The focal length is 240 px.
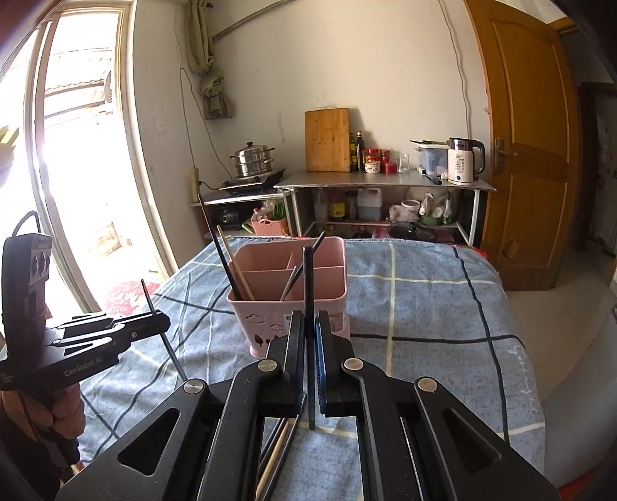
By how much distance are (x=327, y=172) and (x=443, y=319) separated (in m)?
1.348

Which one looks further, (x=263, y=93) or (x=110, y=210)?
(x=110, y=210)

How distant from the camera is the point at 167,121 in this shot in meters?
1.132

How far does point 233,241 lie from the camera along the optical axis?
709 millimetres

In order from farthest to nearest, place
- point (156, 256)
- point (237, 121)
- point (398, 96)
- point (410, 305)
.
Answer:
point (237, 121), point (156, 256), point (398, 96), point (410, 305)

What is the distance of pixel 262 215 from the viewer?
55.65 inches

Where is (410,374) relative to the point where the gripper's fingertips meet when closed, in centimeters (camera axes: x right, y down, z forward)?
(13.1, 11.1, 12.8)

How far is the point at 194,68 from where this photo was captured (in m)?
1.146

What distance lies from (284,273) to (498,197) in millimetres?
1345

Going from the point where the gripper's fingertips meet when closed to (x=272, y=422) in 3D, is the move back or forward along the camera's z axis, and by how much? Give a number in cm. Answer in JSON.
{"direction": "forward", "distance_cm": 10.1}

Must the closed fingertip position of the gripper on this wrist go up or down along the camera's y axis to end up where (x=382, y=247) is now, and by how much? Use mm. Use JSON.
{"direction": "up", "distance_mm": 63}

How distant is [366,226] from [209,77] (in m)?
1.641

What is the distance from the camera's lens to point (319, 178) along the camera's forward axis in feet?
4.363

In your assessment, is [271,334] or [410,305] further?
[410,305]

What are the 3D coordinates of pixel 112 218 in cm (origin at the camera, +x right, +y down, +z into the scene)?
(-320.4, -66.7, 289.6)

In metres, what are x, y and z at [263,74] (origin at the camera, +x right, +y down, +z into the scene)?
(-0.315, -1.340, 1.326)

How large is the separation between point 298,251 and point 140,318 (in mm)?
224

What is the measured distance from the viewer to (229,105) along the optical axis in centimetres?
148.8

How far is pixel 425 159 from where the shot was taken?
115.9 cm

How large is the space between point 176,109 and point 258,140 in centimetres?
67.3

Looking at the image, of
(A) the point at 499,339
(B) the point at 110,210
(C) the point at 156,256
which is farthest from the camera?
(B) the point at 110,210

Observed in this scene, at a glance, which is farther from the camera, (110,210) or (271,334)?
(110,210)

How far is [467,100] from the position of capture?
1.012m

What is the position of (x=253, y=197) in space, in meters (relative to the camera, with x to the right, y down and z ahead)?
(-0.301, -0.347, 1.300)

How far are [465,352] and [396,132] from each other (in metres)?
1.455

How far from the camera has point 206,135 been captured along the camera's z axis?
1.471 meters

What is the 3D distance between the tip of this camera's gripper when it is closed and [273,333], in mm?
185
